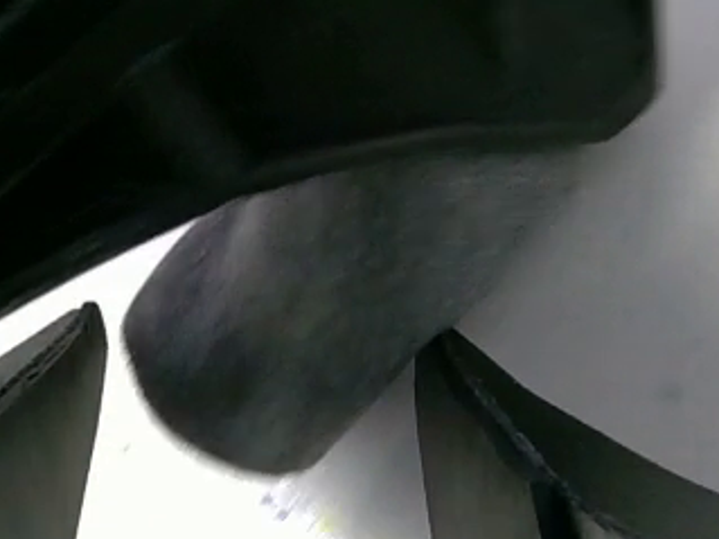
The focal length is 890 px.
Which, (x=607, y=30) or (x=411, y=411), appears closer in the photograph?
(x=607, y=30)

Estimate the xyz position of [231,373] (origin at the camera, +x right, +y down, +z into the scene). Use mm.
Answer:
(-20, 16, 135)

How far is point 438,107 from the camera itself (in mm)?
106

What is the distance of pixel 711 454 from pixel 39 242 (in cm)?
10.8

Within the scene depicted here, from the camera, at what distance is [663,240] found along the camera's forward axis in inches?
5.62

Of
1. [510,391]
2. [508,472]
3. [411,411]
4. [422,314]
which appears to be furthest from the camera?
[411,411]

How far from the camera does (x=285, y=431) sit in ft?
0.45

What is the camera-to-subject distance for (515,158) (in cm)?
12.5

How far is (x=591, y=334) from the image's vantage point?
14.7cm

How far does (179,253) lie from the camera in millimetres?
146

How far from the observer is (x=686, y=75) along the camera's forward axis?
142mm

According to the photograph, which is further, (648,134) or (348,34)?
(648,134)

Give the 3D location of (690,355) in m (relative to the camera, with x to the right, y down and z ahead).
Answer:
(0.051, 0.013, 0.141)

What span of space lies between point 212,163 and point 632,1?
0.216 ft

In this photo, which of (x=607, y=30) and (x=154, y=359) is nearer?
(x=607, y=30)

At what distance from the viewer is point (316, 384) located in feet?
0.44

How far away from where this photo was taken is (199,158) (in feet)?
0.26

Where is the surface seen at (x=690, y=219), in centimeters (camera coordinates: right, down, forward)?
(5.1, -0.8, 14.1)

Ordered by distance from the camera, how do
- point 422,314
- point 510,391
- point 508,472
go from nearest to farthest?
point 508,472 < point 510,391 < point 422,314

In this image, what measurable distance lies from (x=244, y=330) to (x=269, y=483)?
0.05m

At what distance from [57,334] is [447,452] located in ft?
0.19

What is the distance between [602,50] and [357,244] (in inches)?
1.66

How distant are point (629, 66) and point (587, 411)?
0.06m
